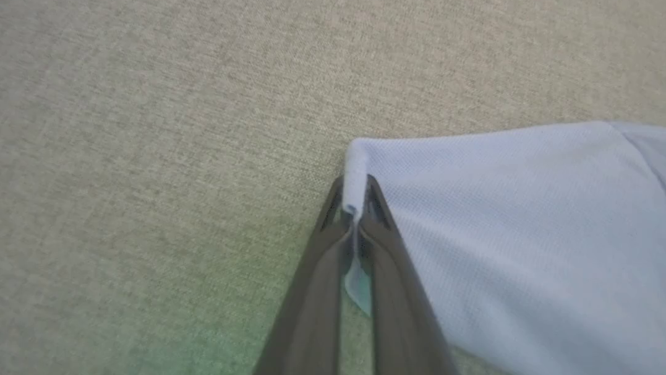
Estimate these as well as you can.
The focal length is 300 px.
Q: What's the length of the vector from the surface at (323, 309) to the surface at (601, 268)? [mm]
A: 116 mm
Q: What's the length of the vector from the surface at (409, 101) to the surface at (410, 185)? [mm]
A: 35 mm
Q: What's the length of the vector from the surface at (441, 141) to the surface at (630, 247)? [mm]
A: 88 mm
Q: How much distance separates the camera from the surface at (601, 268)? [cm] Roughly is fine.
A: 11 cm
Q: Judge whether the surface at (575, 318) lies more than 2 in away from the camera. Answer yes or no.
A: yes
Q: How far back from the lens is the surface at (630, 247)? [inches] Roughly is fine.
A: 4 in
